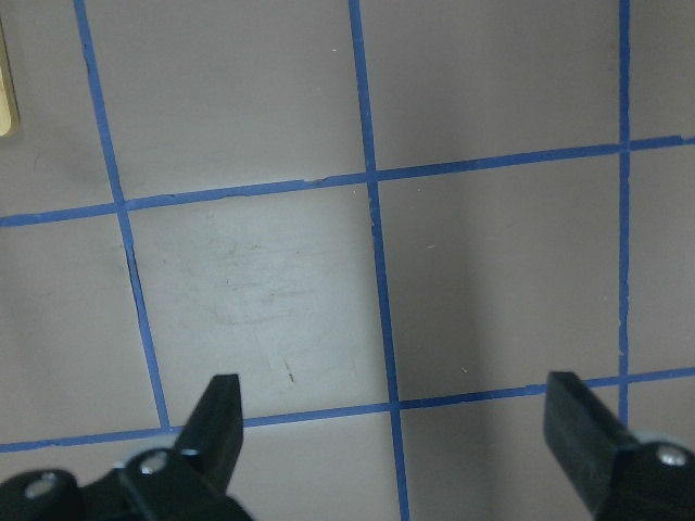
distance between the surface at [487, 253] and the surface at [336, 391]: 20.1 centimetres.
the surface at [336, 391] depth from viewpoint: 50.3 centimetres.
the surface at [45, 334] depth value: 48.7 centimetres.
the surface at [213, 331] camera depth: 49.1 centimetres.
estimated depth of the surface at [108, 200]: 46.9 centimetres.
